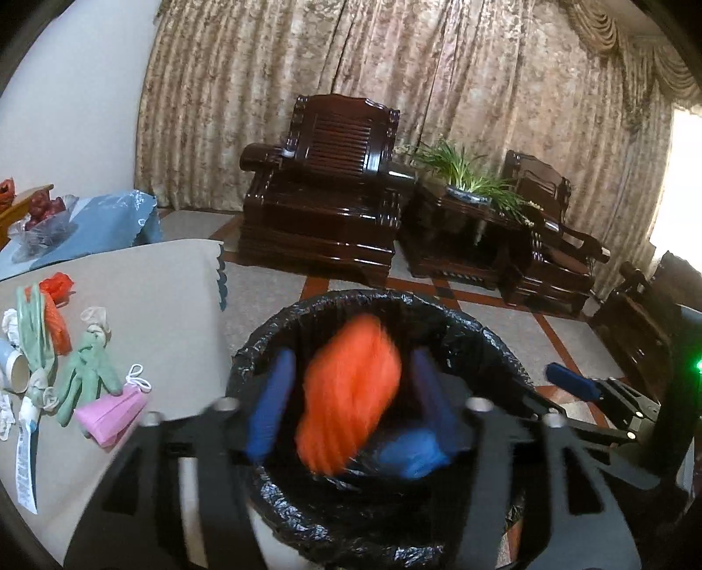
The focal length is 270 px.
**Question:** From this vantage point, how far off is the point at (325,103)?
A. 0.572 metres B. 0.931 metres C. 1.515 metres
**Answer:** C.

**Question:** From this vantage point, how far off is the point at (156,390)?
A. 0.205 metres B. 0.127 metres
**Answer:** A.

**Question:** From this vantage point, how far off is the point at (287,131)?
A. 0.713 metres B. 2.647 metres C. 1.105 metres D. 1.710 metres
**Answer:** D.

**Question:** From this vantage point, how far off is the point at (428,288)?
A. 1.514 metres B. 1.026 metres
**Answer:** A.

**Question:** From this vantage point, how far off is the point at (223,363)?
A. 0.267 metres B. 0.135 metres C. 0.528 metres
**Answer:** A.

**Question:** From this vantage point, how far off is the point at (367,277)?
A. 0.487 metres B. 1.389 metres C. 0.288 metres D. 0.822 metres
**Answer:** B.

